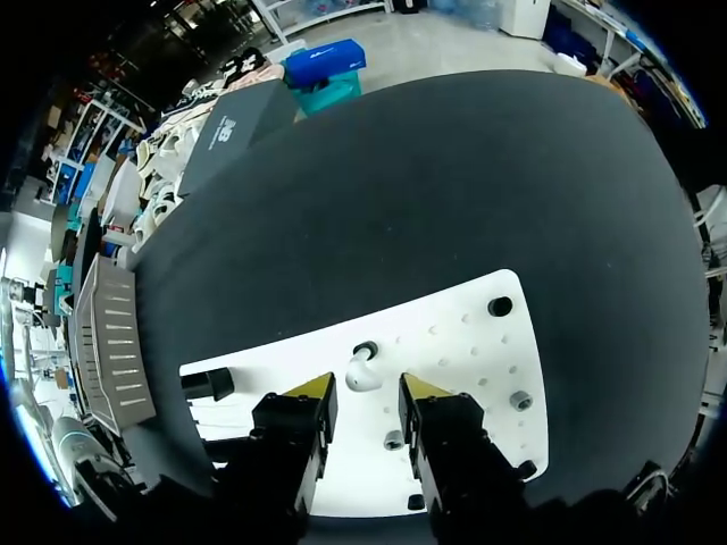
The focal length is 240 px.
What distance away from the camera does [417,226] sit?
0.484 feet

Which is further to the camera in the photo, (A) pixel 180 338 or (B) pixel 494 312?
(A) pixel 180 338

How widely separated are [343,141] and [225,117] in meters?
0.49

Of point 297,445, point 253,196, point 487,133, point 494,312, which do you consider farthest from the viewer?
point 253,196

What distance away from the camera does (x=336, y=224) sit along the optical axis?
0.16 meters

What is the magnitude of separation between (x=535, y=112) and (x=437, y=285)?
193 mm

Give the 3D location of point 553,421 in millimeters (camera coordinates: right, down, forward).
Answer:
(131, 97, 110)

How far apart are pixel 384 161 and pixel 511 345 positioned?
15.0 cm

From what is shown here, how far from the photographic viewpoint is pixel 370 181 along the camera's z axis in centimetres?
15.8

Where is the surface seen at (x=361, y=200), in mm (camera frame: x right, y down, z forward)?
(-5, -59, 158)

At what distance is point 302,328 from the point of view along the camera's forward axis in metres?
0.16

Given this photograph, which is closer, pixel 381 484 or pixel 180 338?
pixel 381 484

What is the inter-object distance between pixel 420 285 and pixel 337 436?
0.11 meters

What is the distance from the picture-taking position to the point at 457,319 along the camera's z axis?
0.13 metres

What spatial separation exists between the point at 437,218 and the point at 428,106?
0.11 m

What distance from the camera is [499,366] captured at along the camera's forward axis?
4.72 inches

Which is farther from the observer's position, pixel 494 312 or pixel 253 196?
pixel 253 196

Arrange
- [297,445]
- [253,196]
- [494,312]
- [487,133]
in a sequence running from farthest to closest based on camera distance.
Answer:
[253,196], [487,133], [494,312], [297,445]

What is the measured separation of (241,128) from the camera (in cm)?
38.2

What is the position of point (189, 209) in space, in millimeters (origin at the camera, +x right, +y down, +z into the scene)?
(-204, -86, 206)

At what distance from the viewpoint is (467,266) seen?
138 millimetres

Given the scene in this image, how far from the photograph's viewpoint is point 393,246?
15.0 centimetres

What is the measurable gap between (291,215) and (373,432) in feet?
0.53
